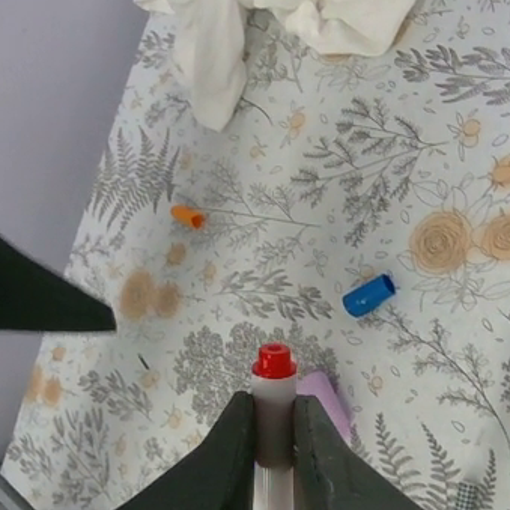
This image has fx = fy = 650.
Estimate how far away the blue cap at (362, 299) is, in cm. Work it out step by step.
Real size ≈ 3.4 cm
Opposite edges: (346, 309), (393, 283)
Size in the image = √((393 - 346)² + (309 - 283)²) = 54 px
Depth = focal length · real size / size in the image = 650 · 3.4 / 54 = 40.9 cm
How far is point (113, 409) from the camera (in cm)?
55.7
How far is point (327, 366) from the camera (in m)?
0.428
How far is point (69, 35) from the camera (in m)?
0.615
